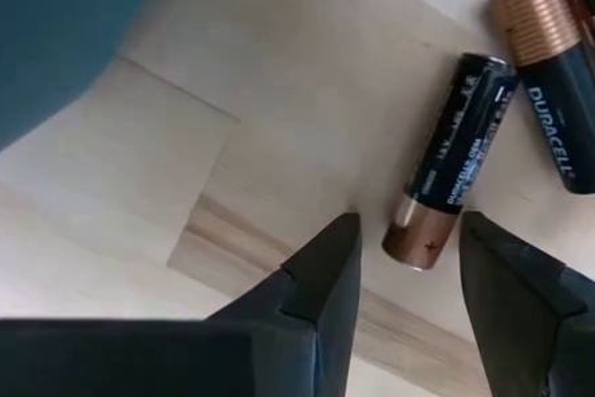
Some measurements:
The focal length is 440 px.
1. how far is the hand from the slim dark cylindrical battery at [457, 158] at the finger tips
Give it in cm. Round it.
3
